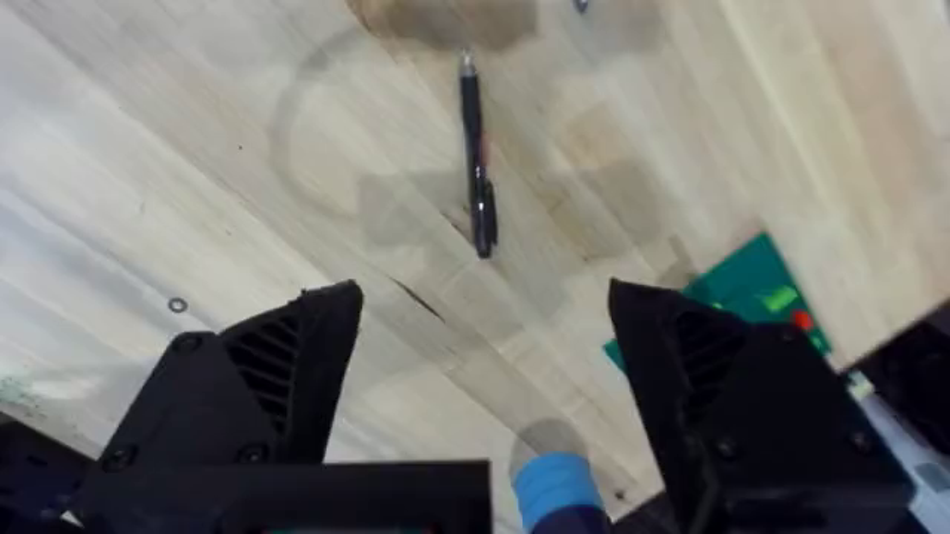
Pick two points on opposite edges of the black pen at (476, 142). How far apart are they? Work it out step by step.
Real size ≈ 13.9 cm
Endpoints: (469, 50), (486, 259)
Size in the image = √((486 - 469)² + (259 - 50)²) = 210 px
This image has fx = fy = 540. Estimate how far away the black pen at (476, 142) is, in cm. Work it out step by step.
Depth = focal length × real size / size in the image = 540 × 13.9 / 210 = 35.7 cm
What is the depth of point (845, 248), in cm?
45.2
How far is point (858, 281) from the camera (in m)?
0.470
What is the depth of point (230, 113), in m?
0.327
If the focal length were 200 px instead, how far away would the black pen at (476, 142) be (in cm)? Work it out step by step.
Depth = focal length × real size / size in the image = 200 × 13.9 / 210 = 13.2 cm
